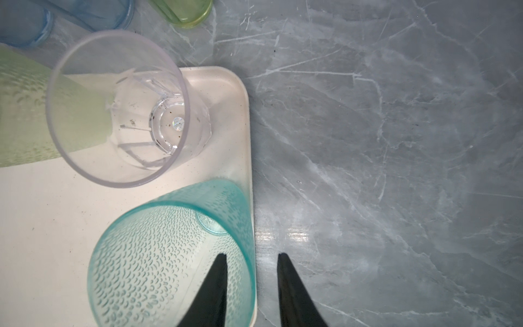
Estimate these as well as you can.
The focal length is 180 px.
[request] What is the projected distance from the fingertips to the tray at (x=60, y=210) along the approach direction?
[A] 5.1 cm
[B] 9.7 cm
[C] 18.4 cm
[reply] B
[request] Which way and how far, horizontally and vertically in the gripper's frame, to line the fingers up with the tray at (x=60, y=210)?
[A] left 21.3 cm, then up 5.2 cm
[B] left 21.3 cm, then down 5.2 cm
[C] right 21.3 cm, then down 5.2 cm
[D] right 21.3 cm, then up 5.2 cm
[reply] B
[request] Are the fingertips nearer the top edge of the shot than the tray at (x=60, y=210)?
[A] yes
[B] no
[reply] B
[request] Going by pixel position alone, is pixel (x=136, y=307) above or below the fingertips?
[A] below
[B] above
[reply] A
